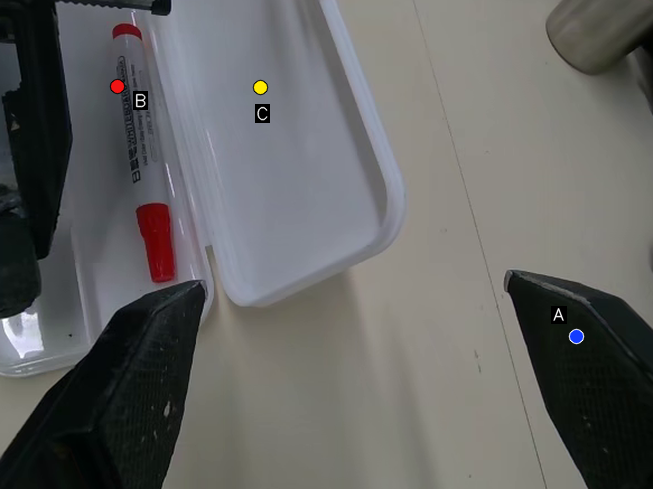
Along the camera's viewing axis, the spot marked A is 0.076 meters out.
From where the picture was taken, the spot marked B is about 0.206 meters away.
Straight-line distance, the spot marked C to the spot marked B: 0.086 meters.
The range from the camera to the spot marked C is 0.165 meters.
